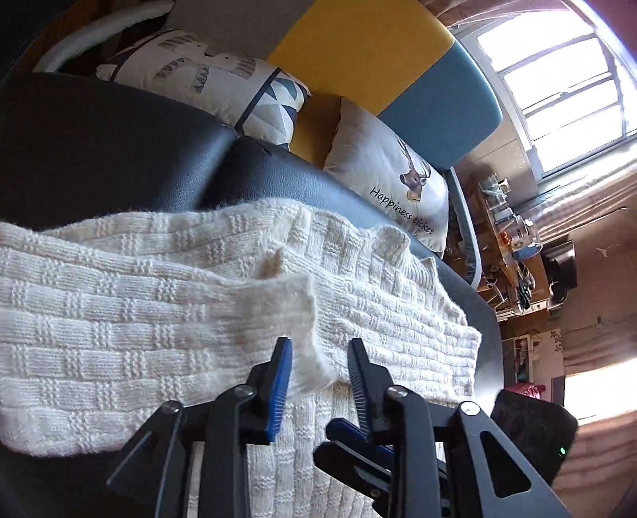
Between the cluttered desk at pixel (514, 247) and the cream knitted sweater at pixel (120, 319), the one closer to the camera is the cream knitted sweater.
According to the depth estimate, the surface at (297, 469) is 138 mm from the camera.
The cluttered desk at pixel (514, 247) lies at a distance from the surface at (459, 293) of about 1252 mm.
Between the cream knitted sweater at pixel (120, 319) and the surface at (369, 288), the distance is 210 mm.
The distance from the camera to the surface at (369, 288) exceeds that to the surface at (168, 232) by 90 mm.
